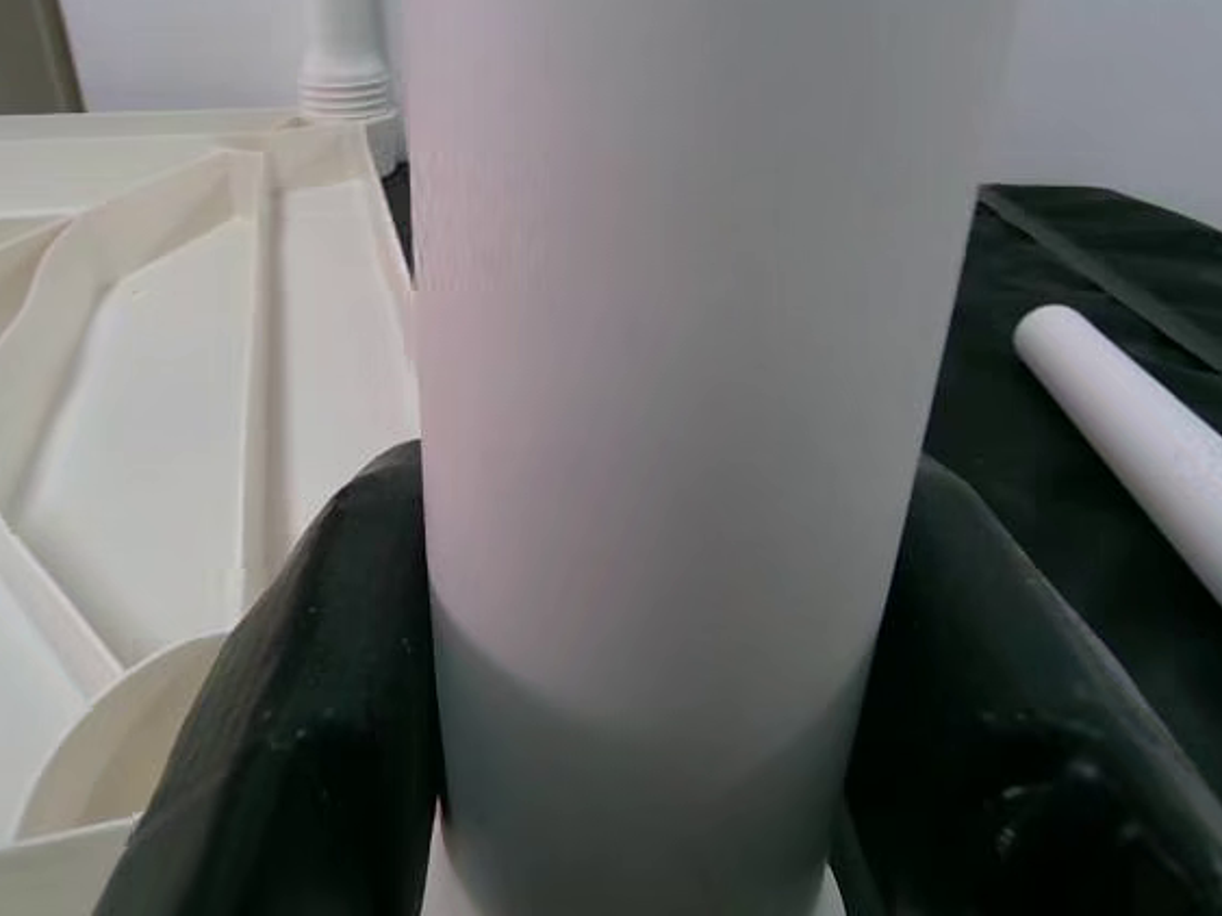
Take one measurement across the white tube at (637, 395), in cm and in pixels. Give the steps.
True span ≈ 3.4 cm
Edges: (422, 395), (930, 395)
Span in pixels = 930 − 422 = 508 px
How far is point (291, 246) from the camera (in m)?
0.340
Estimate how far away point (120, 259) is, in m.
0.329
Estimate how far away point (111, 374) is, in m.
0.265
